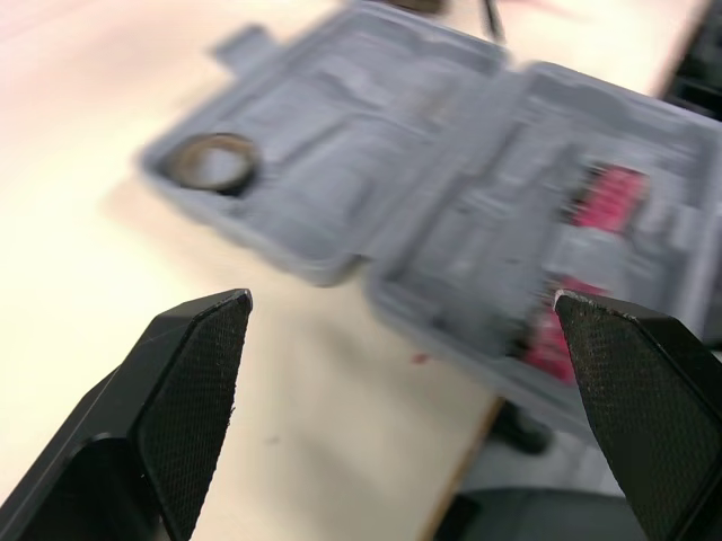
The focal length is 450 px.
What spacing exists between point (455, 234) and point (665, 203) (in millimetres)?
110

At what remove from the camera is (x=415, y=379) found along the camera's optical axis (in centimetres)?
17.3

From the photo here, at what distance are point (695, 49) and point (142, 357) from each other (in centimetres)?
41.5

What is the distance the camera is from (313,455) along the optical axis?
0.16 metres

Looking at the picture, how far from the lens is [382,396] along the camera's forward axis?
169 mm

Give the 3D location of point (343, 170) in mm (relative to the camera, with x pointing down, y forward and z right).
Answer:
(-51, 232, -10)

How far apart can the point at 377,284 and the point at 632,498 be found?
0.371ft

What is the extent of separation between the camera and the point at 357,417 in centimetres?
16.4

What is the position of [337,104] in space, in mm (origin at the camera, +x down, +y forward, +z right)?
(-97, 261, -15)

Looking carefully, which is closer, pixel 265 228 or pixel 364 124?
pixel 265 228

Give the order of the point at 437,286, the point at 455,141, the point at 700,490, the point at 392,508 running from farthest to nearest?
the point at 455,141 > the point at 437,286 > the point at 392,508 > the point at 700,490

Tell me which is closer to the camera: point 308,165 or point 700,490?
point 700,490

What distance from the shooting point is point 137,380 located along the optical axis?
0.06 meters

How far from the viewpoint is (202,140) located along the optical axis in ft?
0.77

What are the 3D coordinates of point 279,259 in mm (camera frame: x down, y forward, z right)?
(-4, 188, -36)

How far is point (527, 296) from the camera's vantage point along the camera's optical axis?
0.19 meters

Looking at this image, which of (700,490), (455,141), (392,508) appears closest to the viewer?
(700,490)

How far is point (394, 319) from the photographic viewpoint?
0.17m

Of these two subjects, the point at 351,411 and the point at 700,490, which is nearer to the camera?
the point at 700,490

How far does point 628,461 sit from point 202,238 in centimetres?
18.5

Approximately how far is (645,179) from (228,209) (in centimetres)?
20.9

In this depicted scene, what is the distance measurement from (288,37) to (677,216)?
266mm

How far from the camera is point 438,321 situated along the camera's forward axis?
174mm
